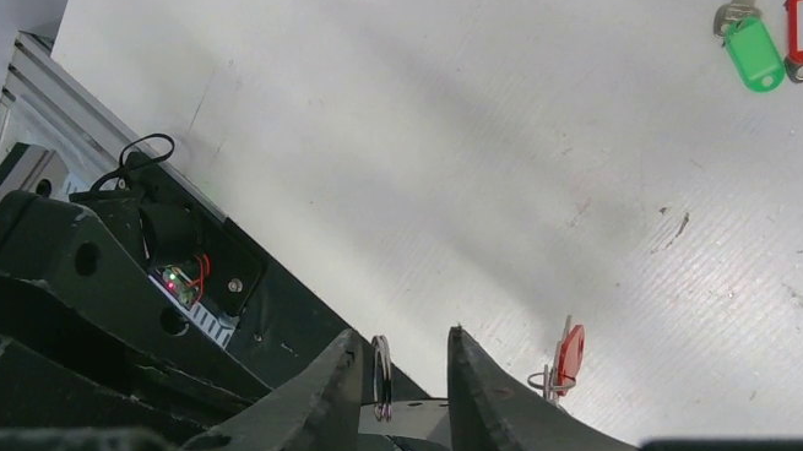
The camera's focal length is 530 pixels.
So how far away from us is the green-tagged key at (748,39) in this picture? A rough figure will do. Don't use digits.

thirty-three centimetres

Longest visible extent of the green-tagged key at (748,39)? A rough figure will do. Don't use digits.

five centimetres

